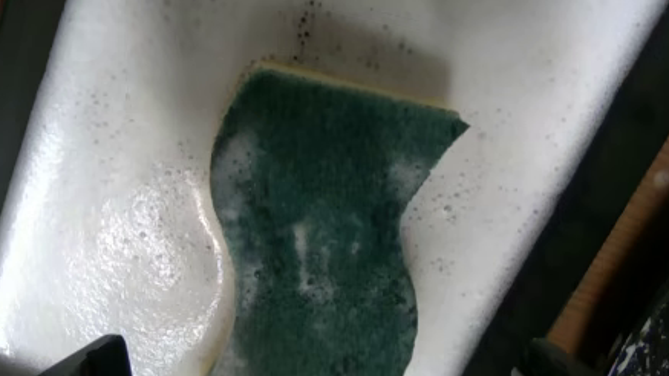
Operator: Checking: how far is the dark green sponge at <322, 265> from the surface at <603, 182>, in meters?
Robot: 0.105 meters
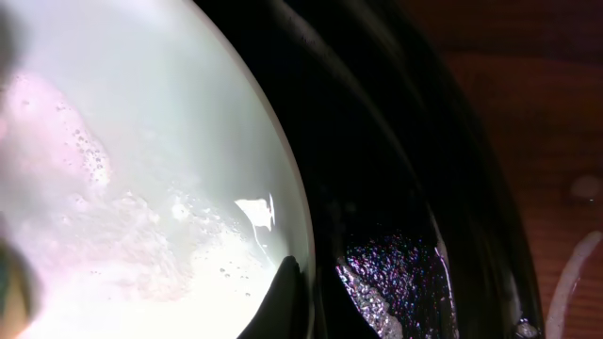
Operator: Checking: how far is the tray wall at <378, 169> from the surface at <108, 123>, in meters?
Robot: 0.087 meters
